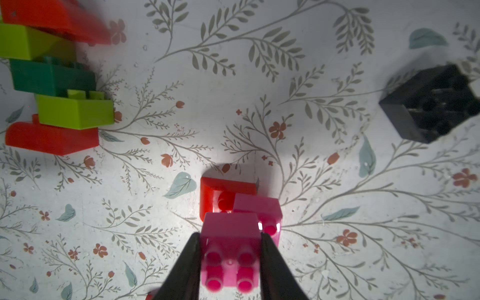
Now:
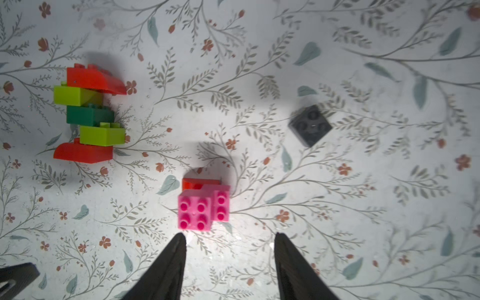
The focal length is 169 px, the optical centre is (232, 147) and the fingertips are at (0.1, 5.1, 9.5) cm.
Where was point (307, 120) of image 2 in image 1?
[435, 94]
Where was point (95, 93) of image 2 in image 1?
[59, 39]
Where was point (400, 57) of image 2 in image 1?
out of view
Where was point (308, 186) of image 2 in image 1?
[396, 199]
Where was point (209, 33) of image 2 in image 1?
out of view
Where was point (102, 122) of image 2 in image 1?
[71, 90]
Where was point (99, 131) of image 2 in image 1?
[66, 104]
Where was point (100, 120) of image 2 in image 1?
[69, 86]
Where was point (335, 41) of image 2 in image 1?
out of view
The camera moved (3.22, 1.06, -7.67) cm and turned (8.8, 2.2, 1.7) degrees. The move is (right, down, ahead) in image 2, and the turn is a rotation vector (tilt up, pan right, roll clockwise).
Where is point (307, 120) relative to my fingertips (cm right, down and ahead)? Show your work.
Match in image 1: (435, 94)
Lens distortion: small
Without the rotation = (435, 94) rotated by (-8.8, -2.2, -1.7) degrees = (412, 118)
Disparity in x = 412 - 307 = 105 px
Pixels from centre = 412 - 232 = 180 px
Depth = (focal length * move right - pixels from centre * move ahead) / disparity = (169 * 3.22 - 180 * (-7.67)) / 105 = (544.18 - (-1380.6)) / 105 = 1924.78 / 105 = 18.3 cm
Right of the camera ~ 8.2 cm
Down from the camera ~ -2.7 cm
Offset = (right, down, depth) - fingertips = (8.2, -2.7, 18.3) - (0.1, 5.1, 9.5) = (8.1, -7.8, 8.8) cm
Is that point where the fingertips would close? no
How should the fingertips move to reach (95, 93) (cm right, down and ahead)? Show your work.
Match in image 1: (59, 39)
Lens distortion: small
Without the rotation = (59, 39) rotated by (-8.8, -2.2, -1.7) degrees = (57, 74)
Disparity in x = 57 - 95 = -38 px
Pixels from centre = 57 - 232 = -175 px
Depth = (focal length * move right - pixels from centre * move ahead) / disparity = (169 * 3.22 - (-175) * (-7.67)) / (-38) = (544.18 - 1342.25) / (-38) = -798.07 / (-38) = 21.0 cm
Right of the camera ~ -17.1 cm
Down from the camera ~ -6.3 cm
Offset = (right, down, depth) - fingertips = (-17.1, -6.3, 21.0) - (0.1, 5.1, 9.5) = (-17.2, -11.4, 11.5) cm
Is that point where the fingertips would close? no
